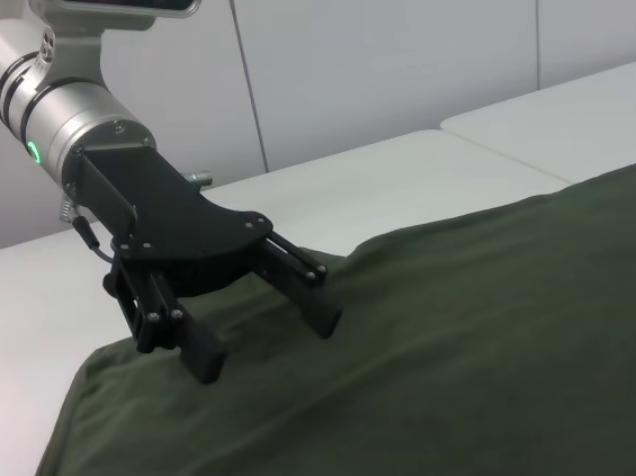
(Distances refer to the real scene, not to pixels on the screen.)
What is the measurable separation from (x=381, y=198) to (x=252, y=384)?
0.29 m

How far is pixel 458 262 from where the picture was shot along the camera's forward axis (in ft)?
1.75

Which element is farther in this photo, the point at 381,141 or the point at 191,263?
the point at 381,141

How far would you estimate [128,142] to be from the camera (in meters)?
0.40

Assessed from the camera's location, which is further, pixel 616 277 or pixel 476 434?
pixel 616 277

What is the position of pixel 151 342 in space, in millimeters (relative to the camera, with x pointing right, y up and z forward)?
(-72, -45, 294)

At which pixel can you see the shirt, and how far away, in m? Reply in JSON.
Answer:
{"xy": [455, 342], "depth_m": 0.441}

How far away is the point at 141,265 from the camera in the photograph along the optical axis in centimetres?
31.1

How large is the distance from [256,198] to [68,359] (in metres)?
0.29

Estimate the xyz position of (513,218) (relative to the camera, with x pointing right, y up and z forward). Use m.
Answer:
(0.167, 0.016, 0.582)

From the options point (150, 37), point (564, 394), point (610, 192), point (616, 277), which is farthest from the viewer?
point (150, 37)

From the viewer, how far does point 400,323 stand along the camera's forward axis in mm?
468

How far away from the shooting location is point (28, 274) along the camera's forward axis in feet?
2.14

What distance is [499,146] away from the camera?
0.74 meters

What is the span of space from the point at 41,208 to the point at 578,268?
57.3cm

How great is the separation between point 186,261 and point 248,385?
146 mm

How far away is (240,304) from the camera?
0.52m

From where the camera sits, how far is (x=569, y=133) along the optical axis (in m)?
0.74
